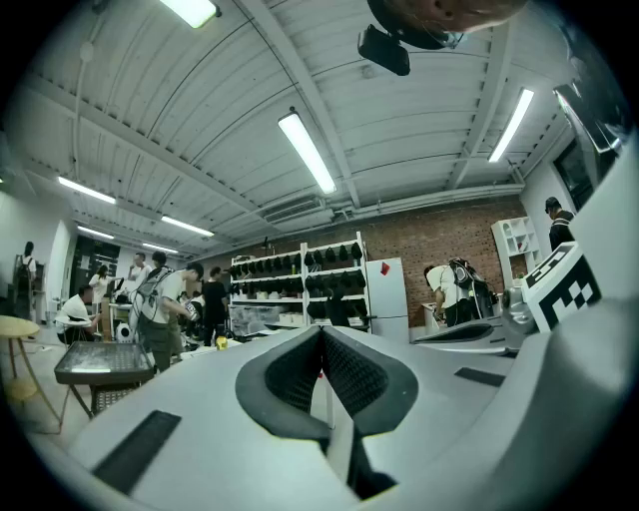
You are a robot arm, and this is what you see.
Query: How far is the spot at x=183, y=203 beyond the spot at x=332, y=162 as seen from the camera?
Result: 0.43 metres
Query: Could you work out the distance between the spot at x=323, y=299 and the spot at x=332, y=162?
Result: 2.22 metres
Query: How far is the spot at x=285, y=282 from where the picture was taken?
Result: 2.79 metres
